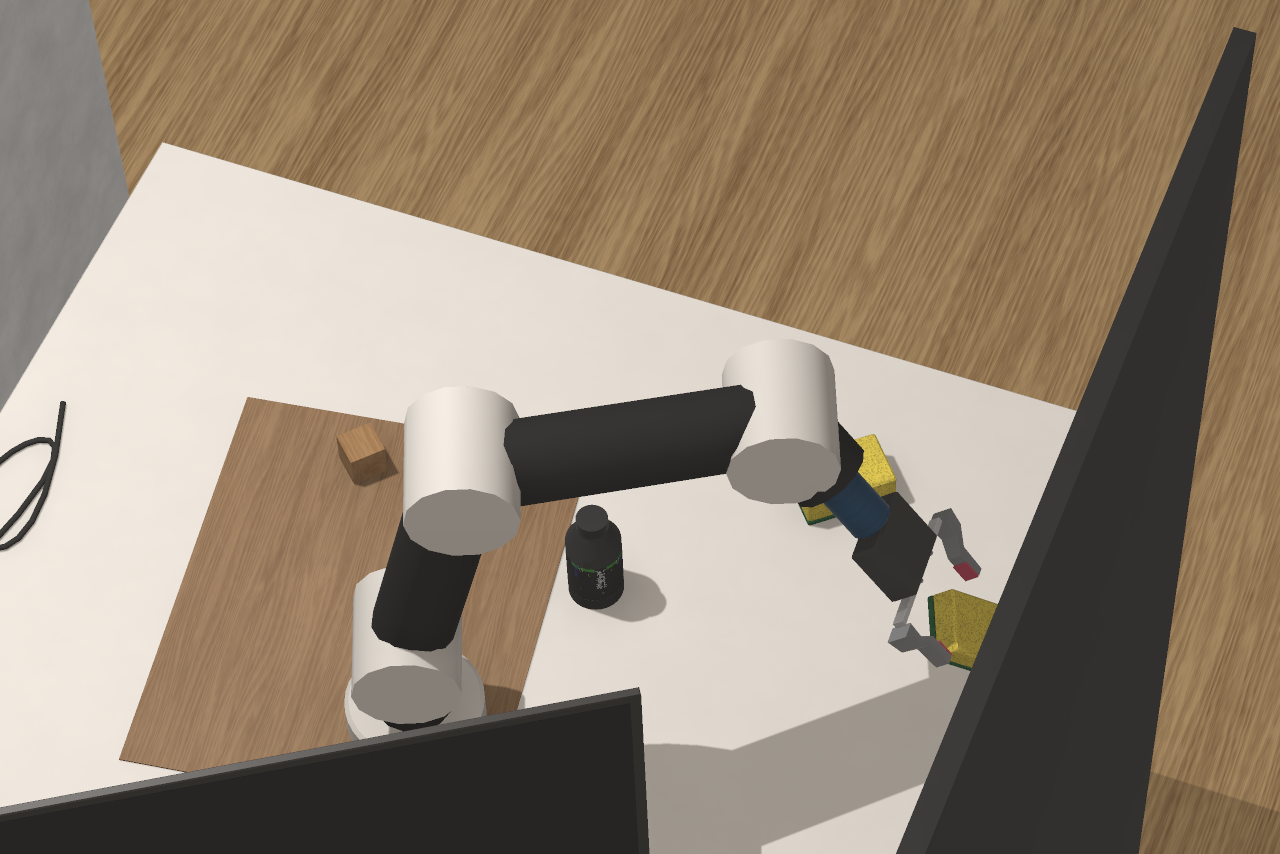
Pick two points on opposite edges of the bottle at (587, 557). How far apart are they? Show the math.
True size ≈ 5.3 cm
Endpoints: (566, 559), (622, 555)
Size in pixels = √((622 - 566)² + (559 - 555)²) = 56 px
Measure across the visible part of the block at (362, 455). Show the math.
True size ≈ 4.8 cm
Endpoints: (352, 430), (371, 476)
Size in pixels = √((371 - 352)² + (476 - 430)²) = 50 px
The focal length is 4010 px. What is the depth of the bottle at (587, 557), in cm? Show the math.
Distance = focal length × true size / size in pixels = 4010 × 5.3 / 56 = 379.5 cm
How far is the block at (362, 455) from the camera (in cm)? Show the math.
Distance = focal length × true size / size in pixels = 4010 × 4.8 / 50 = 385.0 cm
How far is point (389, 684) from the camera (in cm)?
353.2
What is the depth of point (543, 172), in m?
5.19
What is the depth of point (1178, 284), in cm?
336.0
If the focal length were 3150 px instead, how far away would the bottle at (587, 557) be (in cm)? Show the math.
Distance = focal length × true size / size in pixels = 3150 × 5.3 / 56 = 298.1 cm
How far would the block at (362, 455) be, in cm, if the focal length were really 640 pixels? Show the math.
Distance = focal length × true size / size in pixels = 640 × 4.8 / 50 = 61.4 cm
